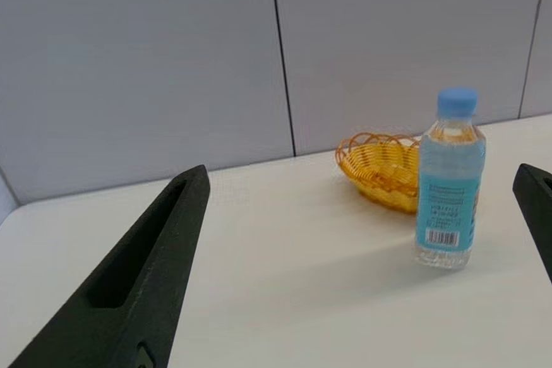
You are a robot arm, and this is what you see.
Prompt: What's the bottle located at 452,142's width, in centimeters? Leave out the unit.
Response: 5.3

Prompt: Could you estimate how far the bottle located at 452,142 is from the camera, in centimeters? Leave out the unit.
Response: 34.3

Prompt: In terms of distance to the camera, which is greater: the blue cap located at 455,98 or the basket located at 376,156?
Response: basket

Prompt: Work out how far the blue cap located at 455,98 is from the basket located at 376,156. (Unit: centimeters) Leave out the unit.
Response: 24.5

